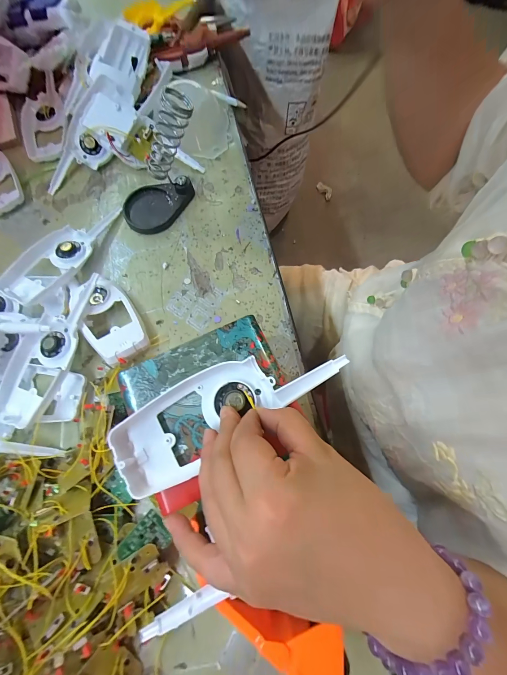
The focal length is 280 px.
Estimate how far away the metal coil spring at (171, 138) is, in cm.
37.3
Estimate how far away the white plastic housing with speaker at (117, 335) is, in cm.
31.1
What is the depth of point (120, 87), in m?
0.359
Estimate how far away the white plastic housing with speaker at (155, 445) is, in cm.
19.7
